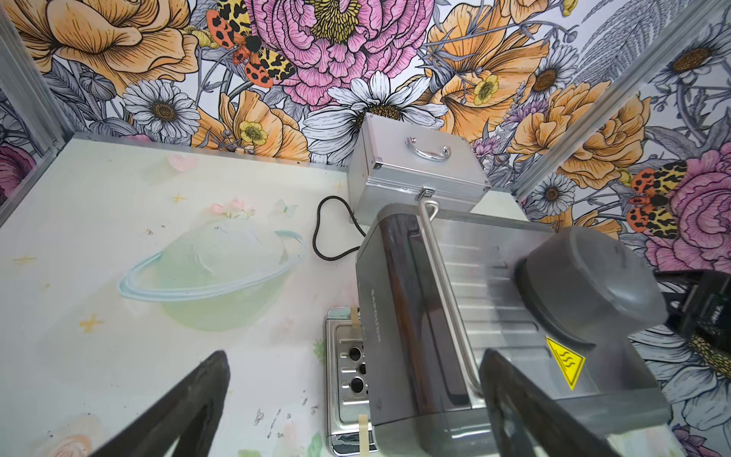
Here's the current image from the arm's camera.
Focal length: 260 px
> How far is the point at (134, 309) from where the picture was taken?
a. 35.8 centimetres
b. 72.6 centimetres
a.
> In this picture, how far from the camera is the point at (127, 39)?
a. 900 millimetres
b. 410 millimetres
b.
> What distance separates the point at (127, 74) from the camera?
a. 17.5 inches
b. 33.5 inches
a.
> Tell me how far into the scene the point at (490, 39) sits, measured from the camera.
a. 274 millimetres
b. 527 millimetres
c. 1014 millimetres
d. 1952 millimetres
b.
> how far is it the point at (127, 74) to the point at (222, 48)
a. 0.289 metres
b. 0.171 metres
b.
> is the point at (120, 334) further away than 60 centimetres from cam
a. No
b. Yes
a.
